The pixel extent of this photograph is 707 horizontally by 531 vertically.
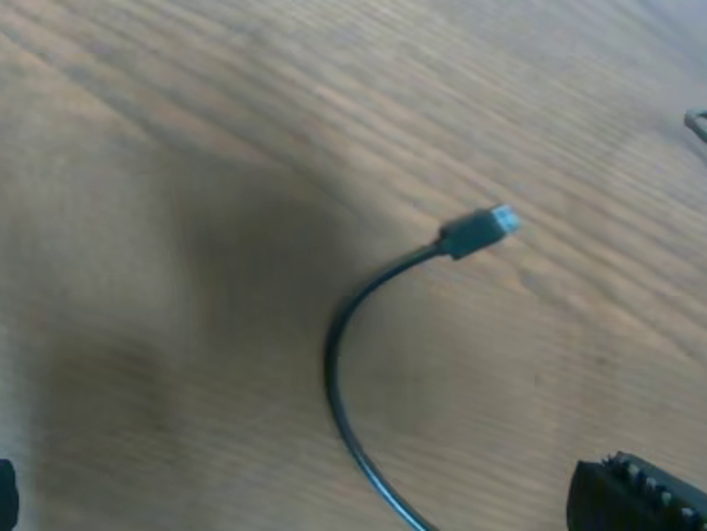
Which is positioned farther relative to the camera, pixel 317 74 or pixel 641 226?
pixel 641 226

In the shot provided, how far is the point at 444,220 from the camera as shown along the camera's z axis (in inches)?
11.04

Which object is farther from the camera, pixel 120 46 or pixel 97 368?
pixel 120 46

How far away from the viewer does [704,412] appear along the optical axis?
0.30m

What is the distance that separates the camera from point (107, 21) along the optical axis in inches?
9.72

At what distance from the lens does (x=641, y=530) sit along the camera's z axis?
0.287 feet

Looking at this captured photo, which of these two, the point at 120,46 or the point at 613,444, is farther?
the point at 613,444

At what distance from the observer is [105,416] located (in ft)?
0.64

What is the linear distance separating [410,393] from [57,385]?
13.0cm

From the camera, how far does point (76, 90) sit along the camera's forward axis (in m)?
0.23

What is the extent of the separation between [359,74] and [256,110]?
5.7cm

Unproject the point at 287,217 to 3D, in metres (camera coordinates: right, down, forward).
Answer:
(-0.027, -0.020, 0.249)

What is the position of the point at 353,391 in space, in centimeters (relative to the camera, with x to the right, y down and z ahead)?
(-0.1, 4.8, 23.5)

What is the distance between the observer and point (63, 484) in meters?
0.18

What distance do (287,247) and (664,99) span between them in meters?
0.26

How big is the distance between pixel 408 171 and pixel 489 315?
73mm

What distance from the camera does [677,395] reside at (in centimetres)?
29.9

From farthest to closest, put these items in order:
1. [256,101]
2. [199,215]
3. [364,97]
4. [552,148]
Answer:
[552,148]
[364,97]
[256,101]
[199,215]

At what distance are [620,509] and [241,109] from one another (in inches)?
8.35

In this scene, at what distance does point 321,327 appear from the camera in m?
0.24

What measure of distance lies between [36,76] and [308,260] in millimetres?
126

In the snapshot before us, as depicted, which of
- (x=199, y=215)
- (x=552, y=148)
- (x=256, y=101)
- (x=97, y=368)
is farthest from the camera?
(x=552, y=148)

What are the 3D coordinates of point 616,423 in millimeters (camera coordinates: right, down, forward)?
(115, 69, 279)
